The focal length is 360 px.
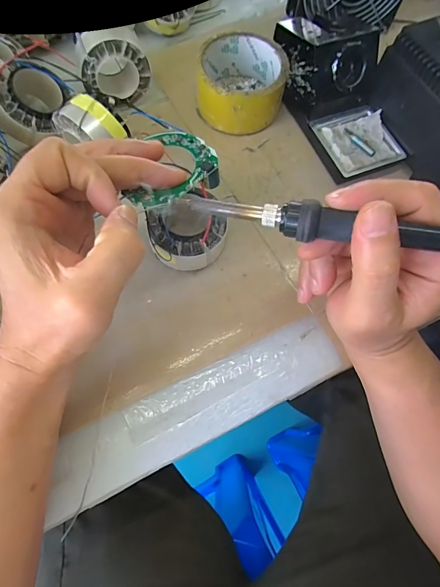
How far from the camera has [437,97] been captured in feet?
0.955

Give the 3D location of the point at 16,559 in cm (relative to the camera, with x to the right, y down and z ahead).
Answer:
(-11.3, 14.8, 19.9)

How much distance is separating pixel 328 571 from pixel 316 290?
1.140 feet

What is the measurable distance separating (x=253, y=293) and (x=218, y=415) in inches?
4.00

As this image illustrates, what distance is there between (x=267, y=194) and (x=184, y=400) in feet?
0.654

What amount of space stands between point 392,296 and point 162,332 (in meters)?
0.175

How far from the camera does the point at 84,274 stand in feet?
0.529

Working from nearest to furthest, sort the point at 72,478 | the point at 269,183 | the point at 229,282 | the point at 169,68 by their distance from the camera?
the point at 72,478 < the point at 229,282 < the point at 269,183 < the point at 169,68

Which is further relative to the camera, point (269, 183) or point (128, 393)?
point (269, 183)

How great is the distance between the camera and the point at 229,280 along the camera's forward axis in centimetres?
30.6

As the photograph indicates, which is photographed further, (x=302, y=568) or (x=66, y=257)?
(x=302, y=568)

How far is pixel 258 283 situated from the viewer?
0.306 m

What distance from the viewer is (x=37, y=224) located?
174mm

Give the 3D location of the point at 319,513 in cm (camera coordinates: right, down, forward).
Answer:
(11.7, 26.1, 42.4)

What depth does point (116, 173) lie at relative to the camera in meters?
0.207

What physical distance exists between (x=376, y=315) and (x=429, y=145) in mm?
216

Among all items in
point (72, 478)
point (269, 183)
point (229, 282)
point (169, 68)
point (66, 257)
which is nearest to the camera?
point (66, 257)

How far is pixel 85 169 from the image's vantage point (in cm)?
18.5

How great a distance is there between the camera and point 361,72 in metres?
0.323

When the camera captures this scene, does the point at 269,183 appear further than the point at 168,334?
Yes

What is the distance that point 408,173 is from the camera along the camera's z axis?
347 millimetres

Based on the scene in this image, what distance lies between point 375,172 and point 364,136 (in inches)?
1.41

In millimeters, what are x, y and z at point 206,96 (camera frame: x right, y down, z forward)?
(-12, -186, 336)
